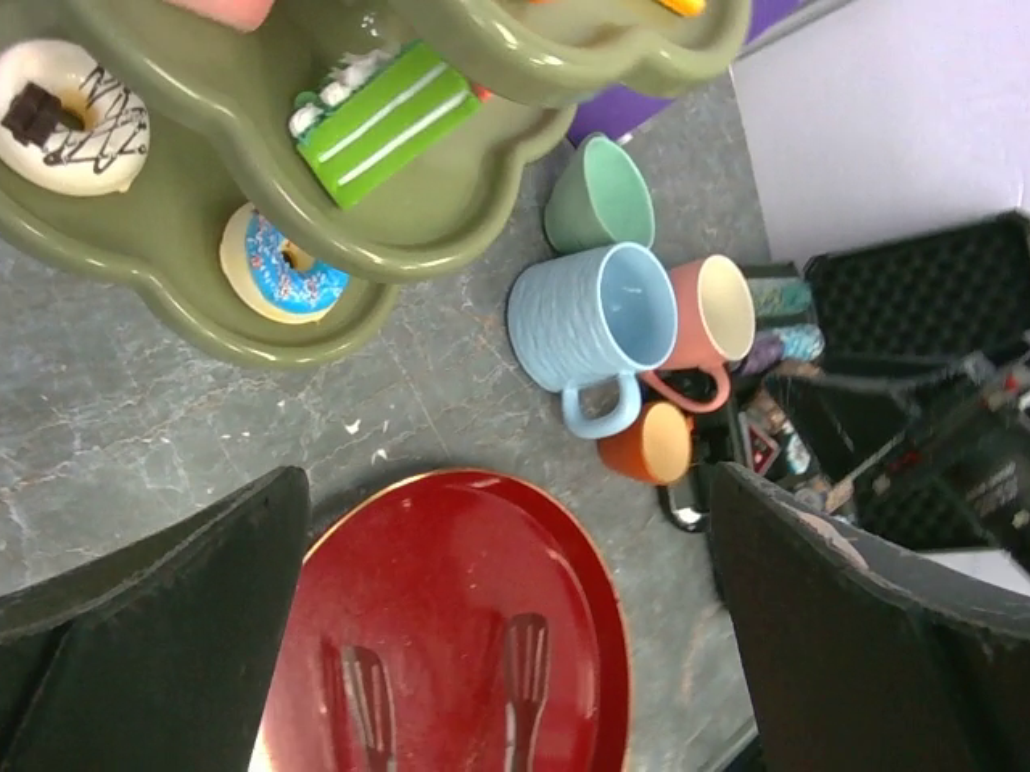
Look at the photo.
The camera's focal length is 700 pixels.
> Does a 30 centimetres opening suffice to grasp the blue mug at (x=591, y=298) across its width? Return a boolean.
true
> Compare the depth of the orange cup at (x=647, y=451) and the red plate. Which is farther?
I think the orange cup.
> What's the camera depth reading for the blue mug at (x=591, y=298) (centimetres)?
Depth: 45.7 centimetres.
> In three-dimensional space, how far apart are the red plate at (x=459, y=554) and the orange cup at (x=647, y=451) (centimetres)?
Just about 16.3 centimetres.
